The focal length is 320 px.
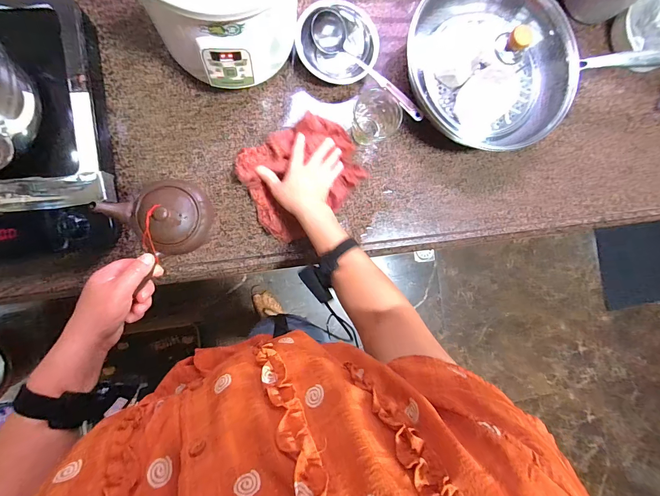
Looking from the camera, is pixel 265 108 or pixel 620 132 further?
pixel 620 132

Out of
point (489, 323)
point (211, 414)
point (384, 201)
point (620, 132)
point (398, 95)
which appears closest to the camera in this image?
point (211, 414)

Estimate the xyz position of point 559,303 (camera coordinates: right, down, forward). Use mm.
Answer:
(1247, 301, 1732)

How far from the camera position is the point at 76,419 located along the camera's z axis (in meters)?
0.346

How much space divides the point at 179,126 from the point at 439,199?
52.4 centimetres

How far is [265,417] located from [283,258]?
0.389 m

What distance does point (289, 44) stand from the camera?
581 mm

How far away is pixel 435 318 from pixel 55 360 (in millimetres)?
1464

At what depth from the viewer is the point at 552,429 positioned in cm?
171.8

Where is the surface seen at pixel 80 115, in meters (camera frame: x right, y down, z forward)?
(-0.392, -0.208, 0.500)

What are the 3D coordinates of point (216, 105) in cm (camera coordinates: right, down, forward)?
(-21.1, -26.5, 59.3)

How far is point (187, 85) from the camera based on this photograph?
58.6 cm

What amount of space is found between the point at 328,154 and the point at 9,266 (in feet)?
1.845

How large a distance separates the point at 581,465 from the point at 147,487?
96.40 inches

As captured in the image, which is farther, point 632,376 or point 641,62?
point 632,376

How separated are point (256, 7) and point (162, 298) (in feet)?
3.774

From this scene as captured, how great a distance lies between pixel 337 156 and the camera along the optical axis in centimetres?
61.2

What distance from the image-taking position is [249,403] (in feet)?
0.802

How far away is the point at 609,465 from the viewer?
1899mm

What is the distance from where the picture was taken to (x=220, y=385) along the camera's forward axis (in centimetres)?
26.9

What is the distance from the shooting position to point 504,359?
1.646 meters

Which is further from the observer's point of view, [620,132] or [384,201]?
[620,132]

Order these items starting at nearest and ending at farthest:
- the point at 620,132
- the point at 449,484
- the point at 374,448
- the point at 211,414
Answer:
the point at 449,484 → the point at 374,448 → the point at 211,414 → the point at 620,132
